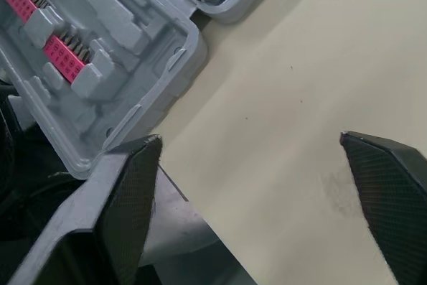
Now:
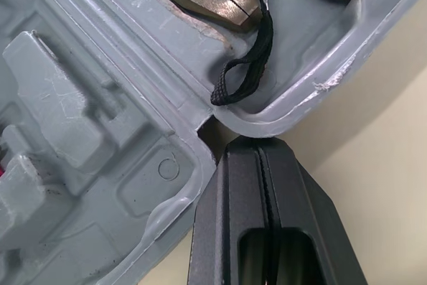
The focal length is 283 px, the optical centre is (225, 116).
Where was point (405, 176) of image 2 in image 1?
out of view
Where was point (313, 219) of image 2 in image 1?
on the gripper
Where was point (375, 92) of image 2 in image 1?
out of view
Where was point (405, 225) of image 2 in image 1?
out of view
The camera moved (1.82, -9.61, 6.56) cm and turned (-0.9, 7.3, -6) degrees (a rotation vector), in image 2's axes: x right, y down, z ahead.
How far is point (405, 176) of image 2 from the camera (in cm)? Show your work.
In image 1: out of view, so can't triangulate
Estimated depth ≈ 9.4 cm
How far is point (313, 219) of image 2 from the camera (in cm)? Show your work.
In image 1: it moves with the camera, so can't triangulate
Estimated depth ≈ 5.9 cm
